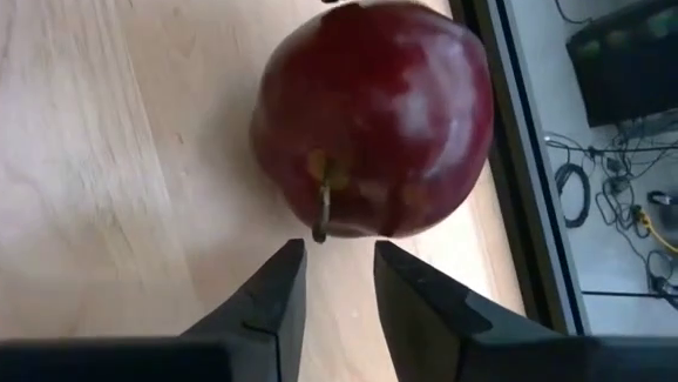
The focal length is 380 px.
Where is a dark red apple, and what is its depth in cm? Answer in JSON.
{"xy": [371, 125], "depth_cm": 9.3}
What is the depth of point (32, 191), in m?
0.107
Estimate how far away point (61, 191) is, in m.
0.111
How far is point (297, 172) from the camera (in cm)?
10.8
